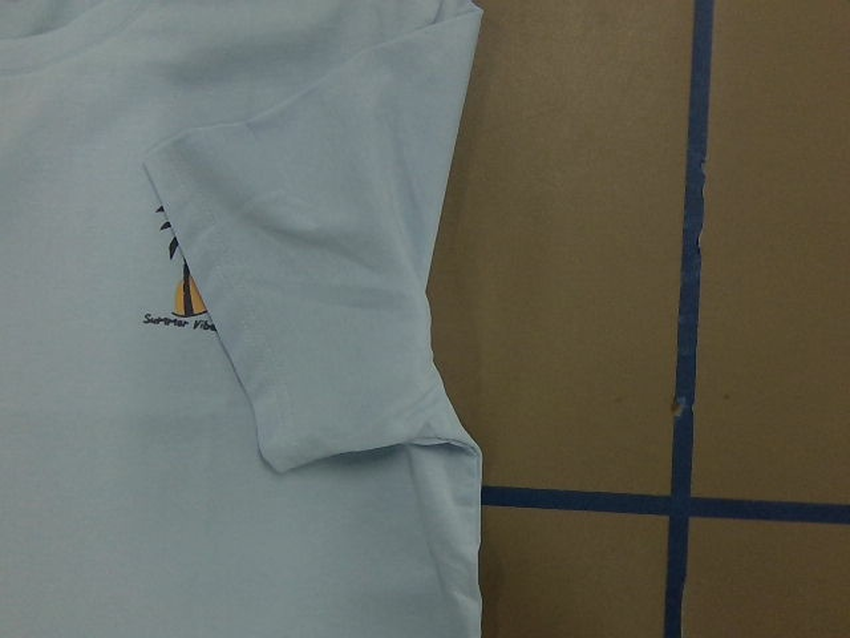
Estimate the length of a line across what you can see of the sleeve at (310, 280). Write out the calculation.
Actual size ≈ 19.5 cm
Edges: (310, 460), (312, 84)
Size in pixels = sqrt((312 - 310)^2 + (460 - 84)^2) = 376 px
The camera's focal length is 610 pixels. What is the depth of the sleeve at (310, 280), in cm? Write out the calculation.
Distance from the camera = focal length * actual size / size in pixels = 610 * 19.5 / 376 = 31.6 cm
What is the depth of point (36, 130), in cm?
32.3
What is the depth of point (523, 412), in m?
0.314
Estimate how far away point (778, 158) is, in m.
0.315
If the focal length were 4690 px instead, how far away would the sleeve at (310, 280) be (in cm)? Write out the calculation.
Distance from the camera = focal length * actual size / size in pixels = 4690 * 19.5 / 376 = 243.2 cm
